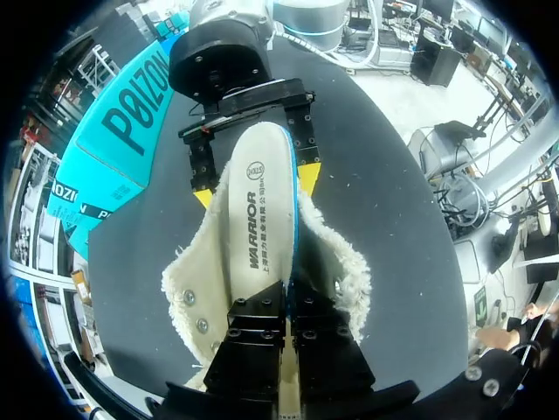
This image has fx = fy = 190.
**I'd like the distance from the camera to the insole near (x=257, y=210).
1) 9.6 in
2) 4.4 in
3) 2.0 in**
2)

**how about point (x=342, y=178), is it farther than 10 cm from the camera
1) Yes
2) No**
1)

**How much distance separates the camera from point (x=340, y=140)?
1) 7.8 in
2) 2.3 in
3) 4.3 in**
1)

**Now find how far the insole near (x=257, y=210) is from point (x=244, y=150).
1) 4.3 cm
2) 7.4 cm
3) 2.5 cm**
1)

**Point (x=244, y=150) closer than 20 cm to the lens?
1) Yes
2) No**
1)

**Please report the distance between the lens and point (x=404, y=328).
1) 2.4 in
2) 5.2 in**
2)

